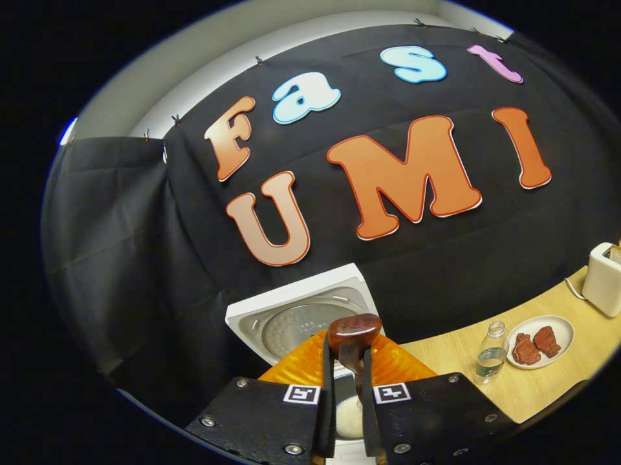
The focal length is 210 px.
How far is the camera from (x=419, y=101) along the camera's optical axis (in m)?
0.416

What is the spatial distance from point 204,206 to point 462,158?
0.939 meters

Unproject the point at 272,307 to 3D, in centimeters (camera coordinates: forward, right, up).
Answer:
(26.9, -5.7, -11.8)

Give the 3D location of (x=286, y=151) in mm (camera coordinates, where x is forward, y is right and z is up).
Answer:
(598, -81, 285)

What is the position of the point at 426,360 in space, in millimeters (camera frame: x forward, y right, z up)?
(392, 296, -398)

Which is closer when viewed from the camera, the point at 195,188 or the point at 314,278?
the point at 314,278

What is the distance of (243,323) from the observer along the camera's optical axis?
10.74 inches

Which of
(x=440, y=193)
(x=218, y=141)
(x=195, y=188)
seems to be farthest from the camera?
(x=195, y=188)

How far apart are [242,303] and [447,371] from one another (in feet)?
1.654

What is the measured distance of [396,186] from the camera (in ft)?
1.615

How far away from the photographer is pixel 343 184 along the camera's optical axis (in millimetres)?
550

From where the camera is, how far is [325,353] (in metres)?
0.084

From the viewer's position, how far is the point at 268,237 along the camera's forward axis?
696mm

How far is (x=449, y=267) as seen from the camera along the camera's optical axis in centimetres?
47.6

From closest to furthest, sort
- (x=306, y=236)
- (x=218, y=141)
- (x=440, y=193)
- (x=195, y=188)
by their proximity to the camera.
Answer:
(x=440, y=193) → (x=306, y=236) → (x=218, y=141) → (x=195, y=188)

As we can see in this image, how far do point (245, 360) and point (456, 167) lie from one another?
1.156 m

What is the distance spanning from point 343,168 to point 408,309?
0.519m

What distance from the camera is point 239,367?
702mm

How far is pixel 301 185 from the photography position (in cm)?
59.8

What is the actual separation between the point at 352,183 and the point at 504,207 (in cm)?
45.2

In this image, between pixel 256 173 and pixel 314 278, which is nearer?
pixel 314 278

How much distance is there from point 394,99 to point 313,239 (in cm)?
54.0
